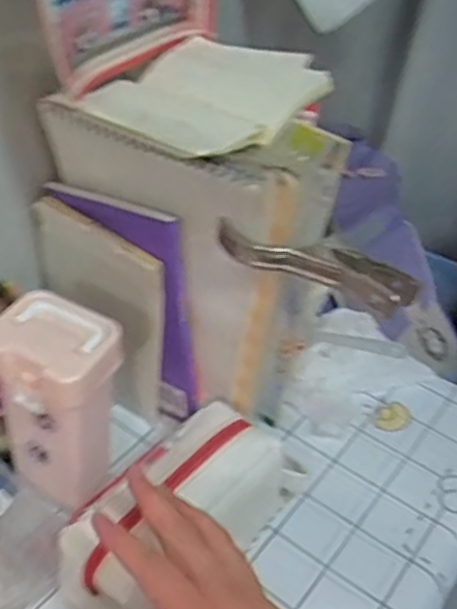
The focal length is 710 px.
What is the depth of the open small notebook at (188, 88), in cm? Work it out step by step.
Opposite edges: (76, 103), (332, 79)
Real span ≈ 18.2 cm
Span in pixels = √((332 − 76)² + (103 − 79)²) = 257 px
Depth = focal length × real span / span in pixels = 710 × 18.2 / 257 = 50.3 cm
